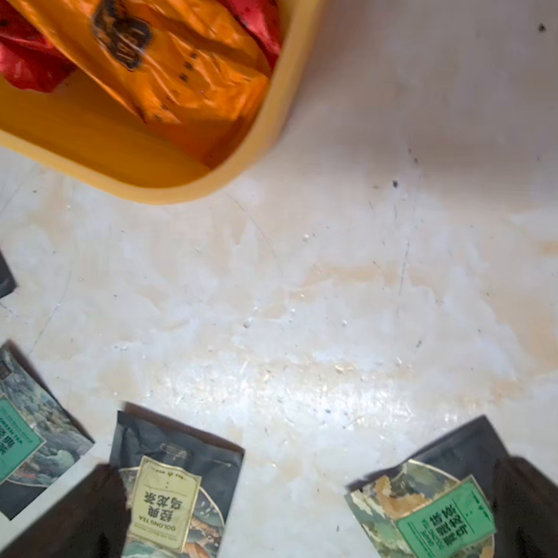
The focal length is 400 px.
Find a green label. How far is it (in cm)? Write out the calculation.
Location: (454, 522)
Edge pixels: (434, 500), (462, 548)
Apparent size = √((462 − 434)² + (548 − 500)²) = 56 px
Real size ≈ 3.1 cm
Distance = focal length × real size ÷ apparent size = 400 × 3.1 ÷ 56 = 22.1 cm
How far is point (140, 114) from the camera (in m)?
0.183
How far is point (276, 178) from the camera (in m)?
0.211
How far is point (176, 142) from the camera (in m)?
0.192
